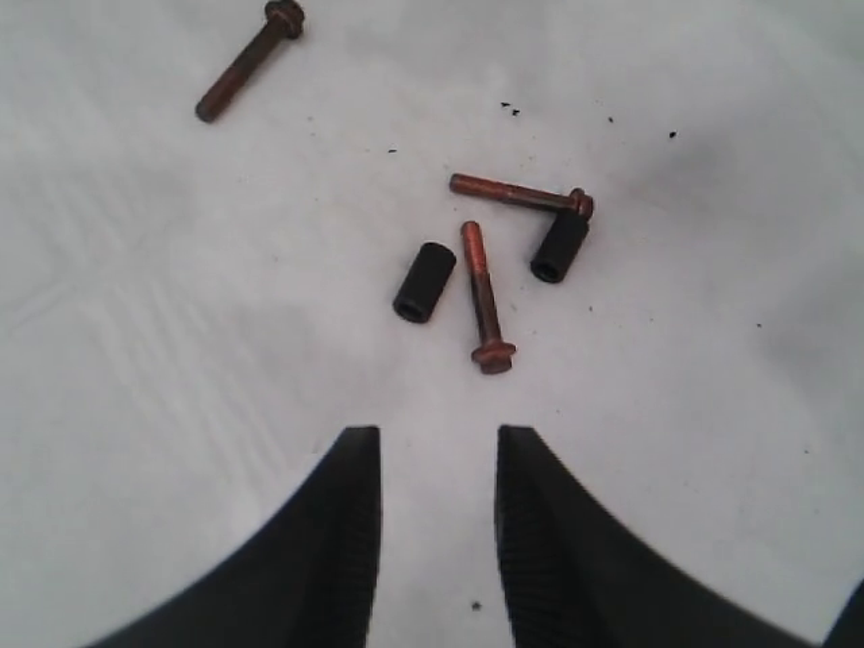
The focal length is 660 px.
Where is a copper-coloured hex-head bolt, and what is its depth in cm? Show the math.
Pixel: (466, 185)
Endpoints: (450, 186), (579, 202)
Apparent size = sqrt((579 - 450)^2 + (202 - 186)^2) = 130 px
Physical size ≈ 6.6 cm
Depth = focal length * physical size / apparent size = 660 * 6.6 / 130 = 33.5 cm
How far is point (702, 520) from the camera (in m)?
0.305
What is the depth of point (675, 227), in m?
0.366
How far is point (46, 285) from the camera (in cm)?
25.7
